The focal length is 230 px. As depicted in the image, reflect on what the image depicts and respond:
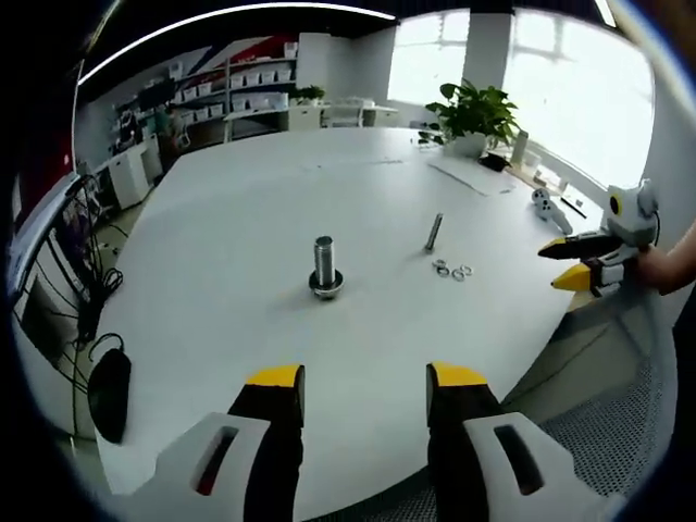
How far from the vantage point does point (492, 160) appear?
0.774 metres

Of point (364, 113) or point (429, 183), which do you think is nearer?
point (429, 183)

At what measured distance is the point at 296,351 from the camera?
0.646 feet

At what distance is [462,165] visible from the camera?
70.9cm

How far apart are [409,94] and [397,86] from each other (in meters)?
0.341

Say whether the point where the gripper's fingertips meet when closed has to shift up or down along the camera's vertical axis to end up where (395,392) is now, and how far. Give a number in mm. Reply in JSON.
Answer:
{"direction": "down", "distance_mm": 60}

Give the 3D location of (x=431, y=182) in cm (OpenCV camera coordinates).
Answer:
(17.5, -20.6, 53.5)

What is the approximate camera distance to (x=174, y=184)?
18.80 inches

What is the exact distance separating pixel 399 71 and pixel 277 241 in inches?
174.85

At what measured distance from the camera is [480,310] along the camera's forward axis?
0.249 m

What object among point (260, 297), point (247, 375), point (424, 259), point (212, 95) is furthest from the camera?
point (212, 95)

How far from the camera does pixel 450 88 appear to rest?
706 mm

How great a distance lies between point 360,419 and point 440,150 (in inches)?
38.68

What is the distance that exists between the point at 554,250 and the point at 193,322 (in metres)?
0.475

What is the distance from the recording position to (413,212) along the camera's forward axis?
403 millimetres

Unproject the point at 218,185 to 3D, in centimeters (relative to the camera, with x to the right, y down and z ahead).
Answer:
(-34.6, -19.1, 45.4)

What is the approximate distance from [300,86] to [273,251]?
17.177ft

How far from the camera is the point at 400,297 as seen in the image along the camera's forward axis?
256 millimetres

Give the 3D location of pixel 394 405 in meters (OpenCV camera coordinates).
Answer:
(0.028, 0.118, 0.167)

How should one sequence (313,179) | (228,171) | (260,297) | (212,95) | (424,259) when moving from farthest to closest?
1. (212,95)
2. (228,171)
3. (313,179)
4. (424,259)
5. (260,297)

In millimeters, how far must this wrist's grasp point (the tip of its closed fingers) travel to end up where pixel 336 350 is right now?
86

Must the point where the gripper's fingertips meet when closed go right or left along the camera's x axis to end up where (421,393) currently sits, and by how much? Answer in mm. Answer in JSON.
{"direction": "right", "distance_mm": 55}

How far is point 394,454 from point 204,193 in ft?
1.897

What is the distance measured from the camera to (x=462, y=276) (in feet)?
0.949

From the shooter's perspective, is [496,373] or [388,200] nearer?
[496,373]

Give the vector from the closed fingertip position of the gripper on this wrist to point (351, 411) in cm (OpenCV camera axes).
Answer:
(-0.5, 7.0, 3.7)

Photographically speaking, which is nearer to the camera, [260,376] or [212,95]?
[260,376]
